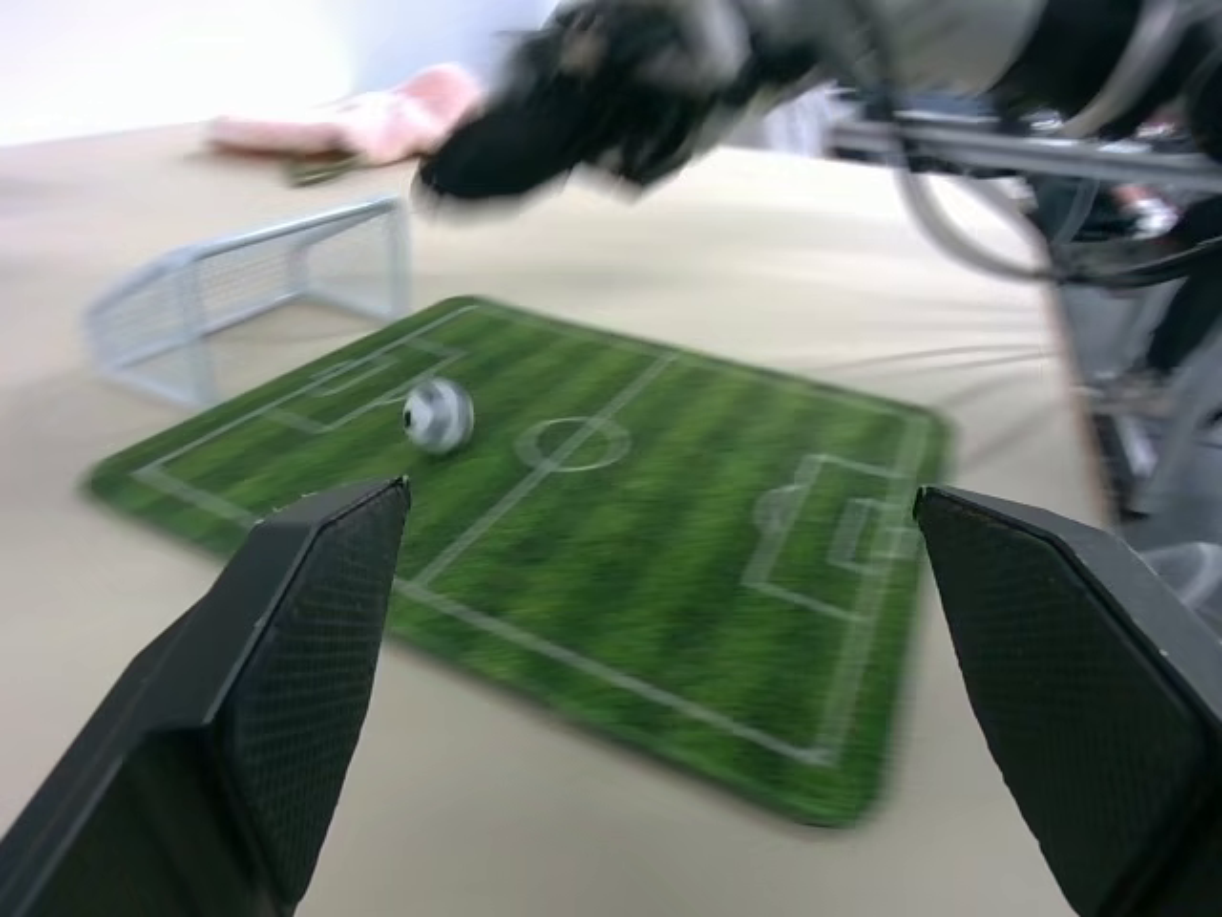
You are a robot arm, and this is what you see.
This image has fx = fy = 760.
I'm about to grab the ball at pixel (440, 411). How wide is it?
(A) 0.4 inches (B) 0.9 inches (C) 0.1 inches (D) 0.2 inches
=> B
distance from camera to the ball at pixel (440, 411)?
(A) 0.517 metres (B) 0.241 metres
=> B
